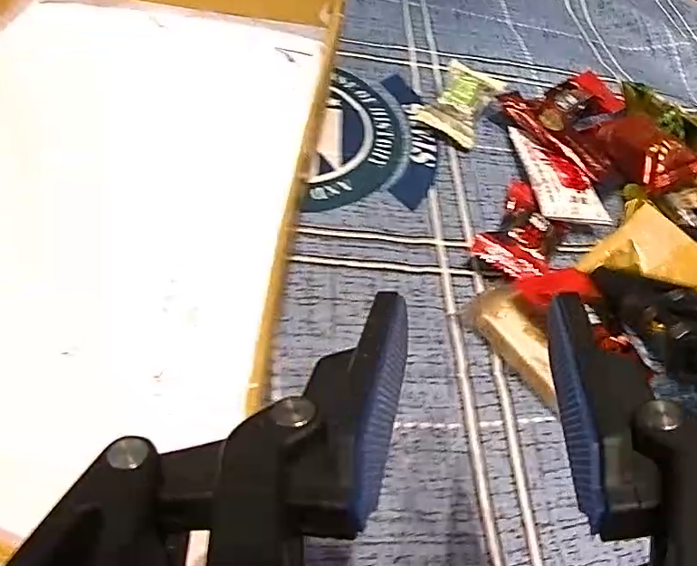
The spot at pixel column 421, row 348 is at a depth of 8 inches.
Measured from the camera, the spot at pixel column 136, row 119 is 10 inches away.
From the viewpoint of this photo, the spot at pixel column 507, row 225 is 10 inches away.
